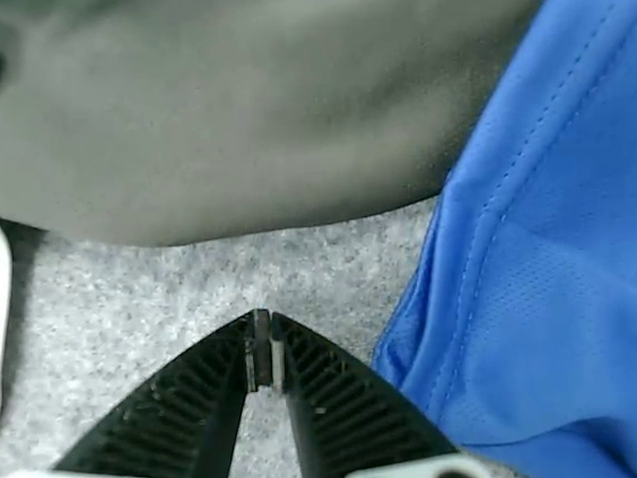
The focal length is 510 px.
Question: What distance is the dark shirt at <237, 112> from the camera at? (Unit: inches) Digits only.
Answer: 4.9

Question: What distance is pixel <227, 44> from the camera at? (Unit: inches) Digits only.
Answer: 4.9

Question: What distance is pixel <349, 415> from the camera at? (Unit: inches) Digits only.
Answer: 3.6

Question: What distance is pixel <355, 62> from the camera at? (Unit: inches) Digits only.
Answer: 4.9

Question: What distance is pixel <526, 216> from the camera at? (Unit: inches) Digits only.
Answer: 5.2

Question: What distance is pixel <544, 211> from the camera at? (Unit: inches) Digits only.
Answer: 5.2

